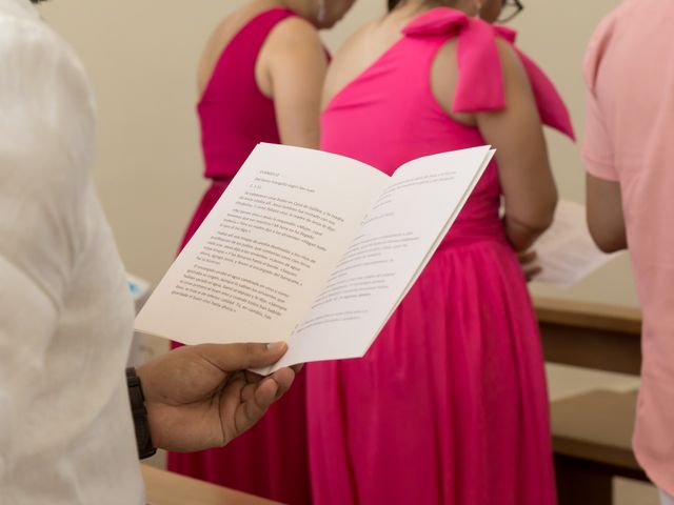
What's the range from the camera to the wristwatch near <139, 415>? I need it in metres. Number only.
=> 1.156
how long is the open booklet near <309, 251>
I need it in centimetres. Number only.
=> 28.5
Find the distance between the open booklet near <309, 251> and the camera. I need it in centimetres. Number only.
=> 113.2
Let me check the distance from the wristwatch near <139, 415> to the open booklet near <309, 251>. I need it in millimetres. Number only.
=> 175
